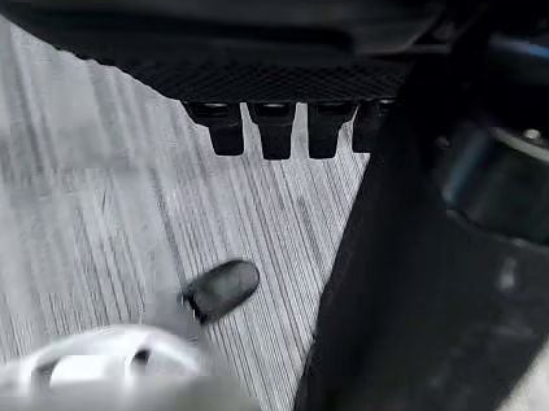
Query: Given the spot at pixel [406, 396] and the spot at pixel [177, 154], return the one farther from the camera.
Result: Probably the spot at pixel [177, 154].
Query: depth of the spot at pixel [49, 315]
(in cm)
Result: It's roughly 56.3cm from the lens.
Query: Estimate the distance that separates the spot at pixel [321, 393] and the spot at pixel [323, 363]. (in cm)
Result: They're about 0.7cm apart.
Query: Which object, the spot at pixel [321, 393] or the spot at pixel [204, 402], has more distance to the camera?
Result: The spot at pixel [204, 402] is farther.
